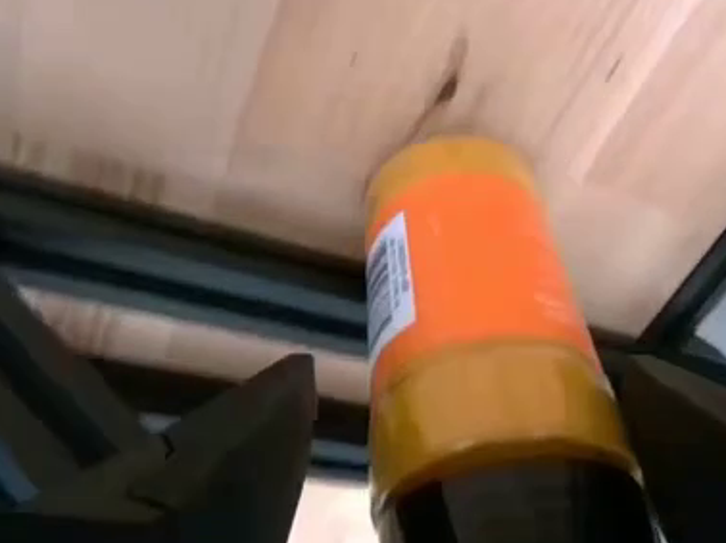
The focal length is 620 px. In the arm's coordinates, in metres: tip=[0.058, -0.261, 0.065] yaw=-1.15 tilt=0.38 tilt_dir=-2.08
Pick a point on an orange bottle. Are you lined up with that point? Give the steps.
Orange bottle: pixel (481, 321)
Spot straight below the gripper: (473, 388)
Offset right in the image ≈ 0.002 m
Offset up in the image ≈ 0.011 m
Image right, in the arm's axes = (cos(yaw), sin(yaw)) = (cos(-1.15), sin(-1.15)) = (0.408, -0.913)
Image up, in the arm's axes = (-sin(yaw), cos(yaw)) = (0.913, 0.408)
Move = offset right * image right + offset up * image up = 0.002 * (0.408, -0.913) + 0.011 * (0.913, 0.408) = (0.011, 0.003) m
Goal = tip + move = (0.058, -0.261) + (0.011, 0.003) = (0.069, -0.258) m
Length of the move = sqrt(0.011^2 + 0.003^2) = 0.011 m
Lined up (within 0.02 m)? 0.011 < 0.02, so yes
